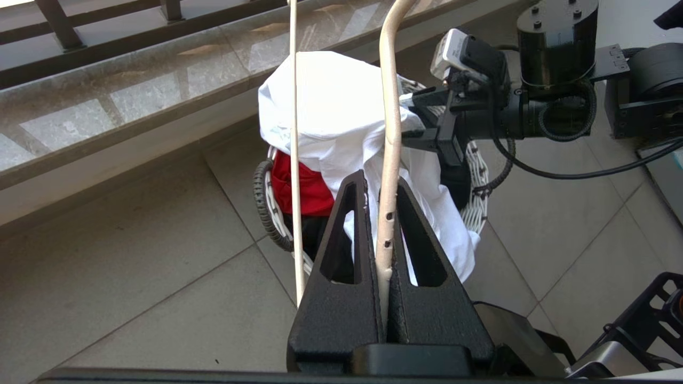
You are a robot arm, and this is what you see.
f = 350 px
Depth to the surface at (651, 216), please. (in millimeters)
It's 1330 millimeters away.
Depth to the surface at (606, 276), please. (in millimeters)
It's 1175 millimeters away.
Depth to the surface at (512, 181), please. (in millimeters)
It's 1087 millimeters away.
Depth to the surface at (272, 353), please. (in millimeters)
It's 745 millimeters away.
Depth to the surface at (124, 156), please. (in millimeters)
It's 594 millimeters away.
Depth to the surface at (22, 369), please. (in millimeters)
It's 592 millimeters away.
